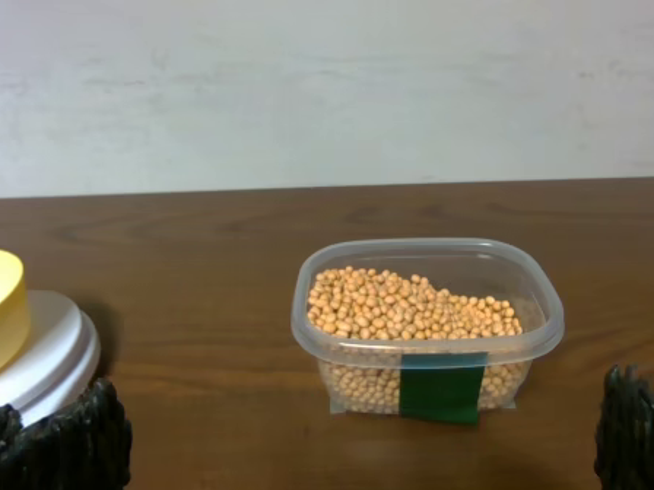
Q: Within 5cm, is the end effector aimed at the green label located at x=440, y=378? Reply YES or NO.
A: NO.
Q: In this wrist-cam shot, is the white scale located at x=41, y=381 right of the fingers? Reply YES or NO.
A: NO.
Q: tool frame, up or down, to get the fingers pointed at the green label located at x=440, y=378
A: Down.
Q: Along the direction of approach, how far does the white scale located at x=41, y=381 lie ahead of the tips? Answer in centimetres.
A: 15.5cm.
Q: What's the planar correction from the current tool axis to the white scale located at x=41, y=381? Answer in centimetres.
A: 18.9cm to the left, 11.3cm down.
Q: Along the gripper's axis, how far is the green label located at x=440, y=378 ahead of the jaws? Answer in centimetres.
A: 13.8cm.
